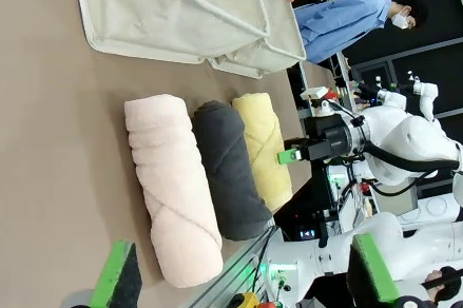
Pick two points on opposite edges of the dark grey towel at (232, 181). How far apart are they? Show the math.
Physical span ≈ 20.6 cm
Edge pixels: (208, 103), (250, 238)
Span in pixels = √((250 - 208)² + (238 - 103)²) = 141 px
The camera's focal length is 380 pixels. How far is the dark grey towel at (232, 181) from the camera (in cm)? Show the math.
Depth = focal length × physical span / span in pixels = 380 × 20.6 / 141 = 55.5 cm
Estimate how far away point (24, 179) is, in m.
0.291
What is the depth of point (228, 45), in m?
0.560
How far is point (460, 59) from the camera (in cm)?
366.2
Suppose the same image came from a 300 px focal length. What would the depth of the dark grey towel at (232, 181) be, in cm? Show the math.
Depth = focal length × physical span / span in pixels = 300 × 20.6 / 141 = 43.8 cm
